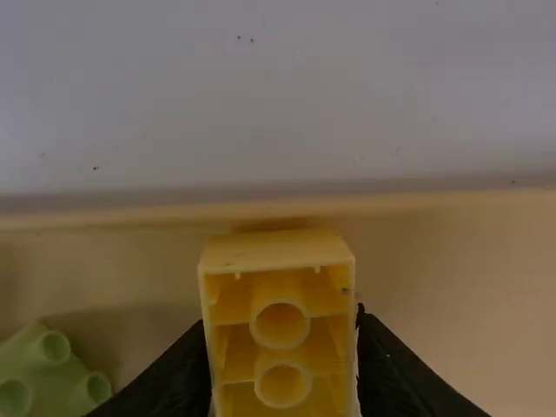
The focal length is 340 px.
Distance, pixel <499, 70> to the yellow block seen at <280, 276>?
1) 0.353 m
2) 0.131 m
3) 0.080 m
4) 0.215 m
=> 3)
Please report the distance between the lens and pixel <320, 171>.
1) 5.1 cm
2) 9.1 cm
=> 2)
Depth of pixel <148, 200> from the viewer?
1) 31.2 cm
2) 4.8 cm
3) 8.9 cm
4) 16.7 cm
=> 3)
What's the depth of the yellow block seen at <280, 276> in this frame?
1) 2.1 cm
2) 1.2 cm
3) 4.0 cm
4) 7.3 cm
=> 4)
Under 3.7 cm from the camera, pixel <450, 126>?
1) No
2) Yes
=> 1)
